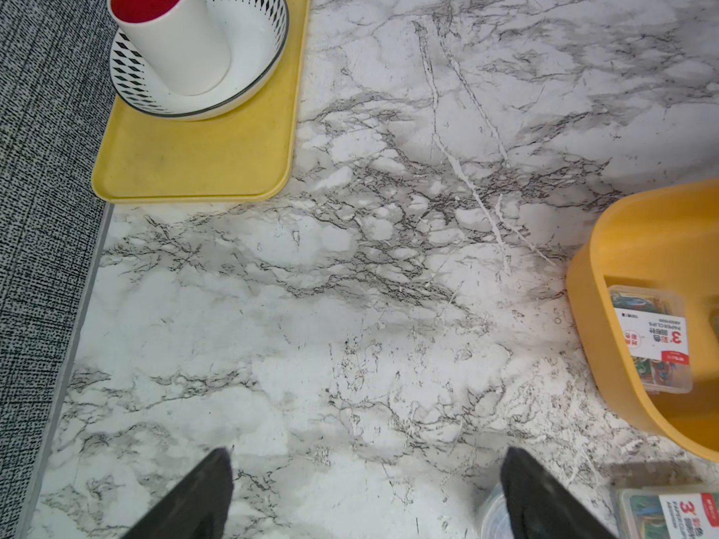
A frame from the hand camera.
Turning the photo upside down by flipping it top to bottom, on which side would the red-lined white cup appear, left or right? left
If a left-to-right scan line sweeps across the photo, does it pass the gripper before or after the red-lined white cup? after
